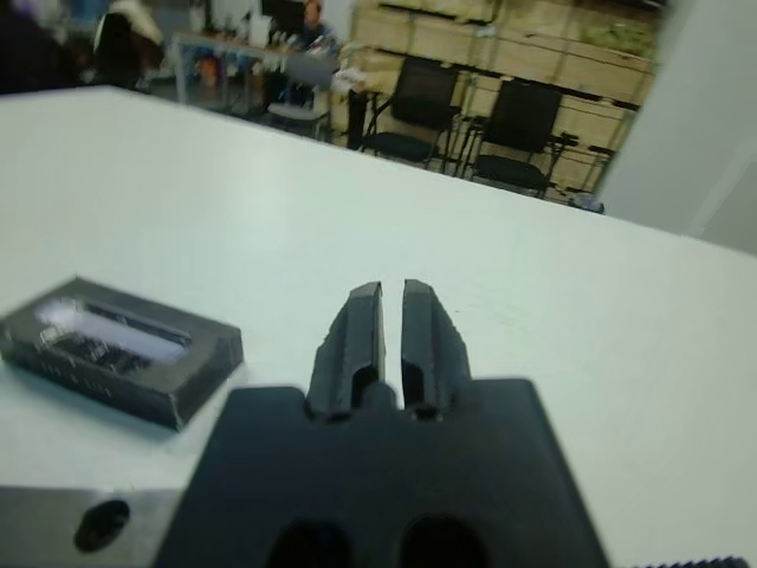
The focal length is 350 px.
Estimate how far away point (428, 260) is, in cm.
36.5
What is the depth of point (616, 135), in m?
2.790
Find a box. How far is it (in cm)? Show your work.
Position in the image: (150, 360)
Endpoints: (8, 315), (220, 382)
Span in pixels = sqrt((220 - 8)^2 + (382 - 315)^2) = 222 px
Real span ≈ 11.7 cm
Distance from the camera = focal length * real span / span in pixels = 350 * 11.7 / 222 = 18.4 cm
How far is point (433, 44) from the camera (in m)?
3.281
